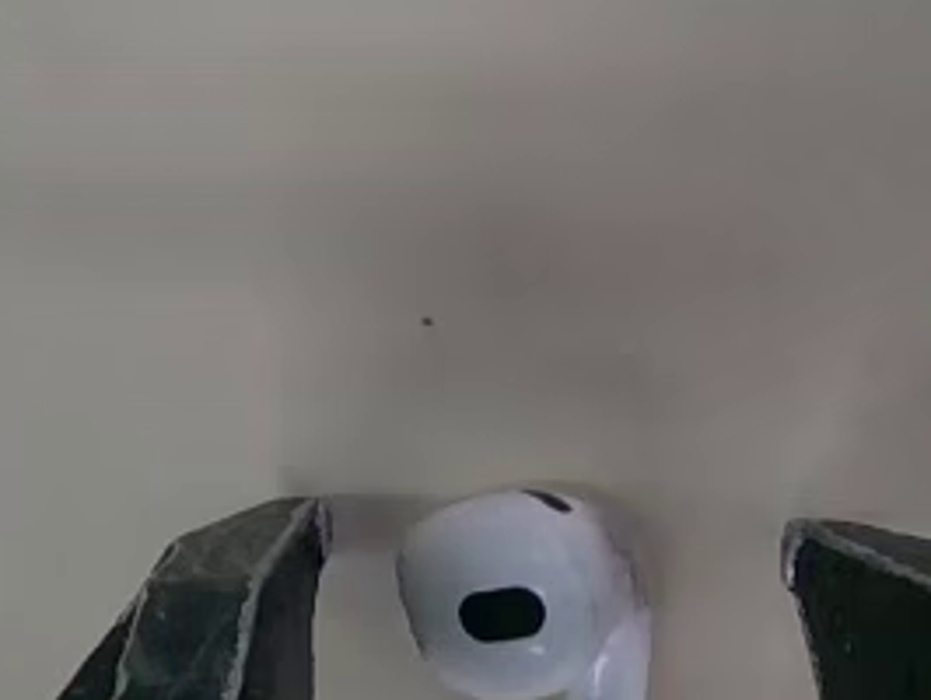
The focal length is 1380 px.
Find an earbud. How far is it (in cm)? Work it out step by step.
Position in the image: (523, 600)
Edge pixels: (470, 694), (645, 607)
Span in pixels = √((645 - 470)² + (694 - 607)²) = 195 px
True span ≈ 1.5 cm
Distance = focal length · true span / span in pixels = 1380 · 1.5 / 195 = 10.6 cm
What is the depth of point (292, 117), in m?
0.10
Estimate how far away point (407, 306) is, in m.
0.10
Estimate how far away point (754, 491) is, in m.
0.11
